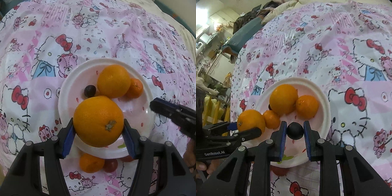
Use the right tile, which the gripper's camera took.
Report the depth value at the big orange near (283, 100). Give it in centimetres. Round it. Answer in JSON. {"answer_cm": 17}
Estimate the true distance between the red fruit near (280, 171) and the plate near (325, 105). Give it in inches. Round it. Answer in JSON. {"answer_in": 6}
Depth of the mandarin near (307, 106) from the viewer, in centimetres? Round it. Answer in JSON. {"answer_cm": 16}
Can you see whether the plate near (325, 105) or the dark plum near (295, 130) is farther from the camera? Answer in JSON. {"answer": "plate"}
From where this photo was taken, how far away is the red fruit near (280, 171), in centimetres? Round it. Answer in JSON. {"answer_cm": 14}
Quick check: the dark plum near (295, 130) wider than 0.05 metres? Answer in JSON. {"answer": false}
